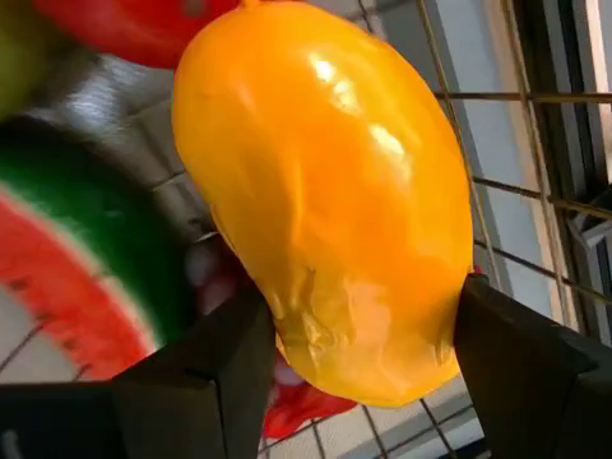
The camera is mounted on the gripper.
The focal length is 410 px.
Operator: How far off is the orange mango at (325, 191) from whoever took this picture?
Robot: 0.086 meters
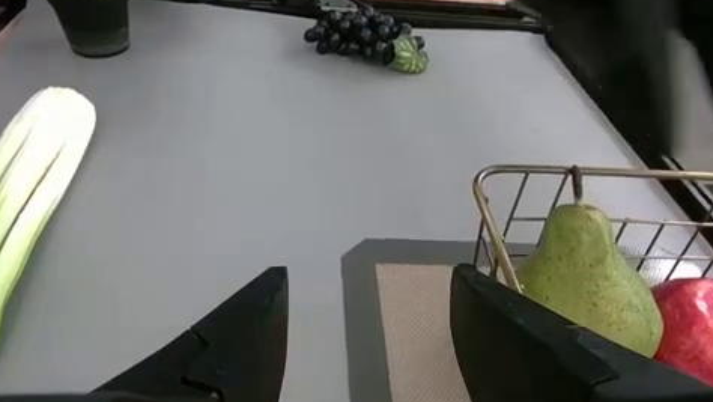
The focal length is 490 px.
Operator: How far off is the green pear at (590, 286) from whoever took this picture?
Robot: 0.260 meters
